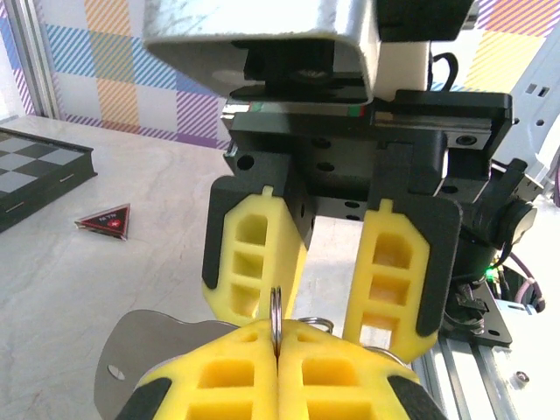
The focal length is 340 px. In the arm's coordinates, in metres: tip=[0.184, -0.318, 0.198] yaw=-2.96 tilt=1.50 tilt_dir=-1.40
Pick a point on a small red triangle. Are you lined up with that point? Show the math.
Small red triangle: at (109, 222)
Spot straight below the gripper: (277, 341)
Error right in the image: about -0.183 m
Error up in the image: about 0.285 m
Image right, in the arm's axes = (cos(yaw), sin(yaw)) = (cos(-2.96), sin(-2.96)) = (-0.984, -0.181)
Image up, in the arm's axes = (-sin(yaw), cos(yaw)) = (0.181, -0.984)
Move = error right * image right + error up * image up = -0.183 * (-0.984, -0.181) + 0.285 * (0.181, -0.984) = (0.232, -0.247) m
Goal = tip + move = (0.184, -0.318) + (0.232, -0.247) = (0.416, -0.565) m
Length of the move = sqrt(0.232^2 + (-0.247)^2) = 0.339 m
Lined up (within 0.02 m)? 0.339 >= 0.02, so no
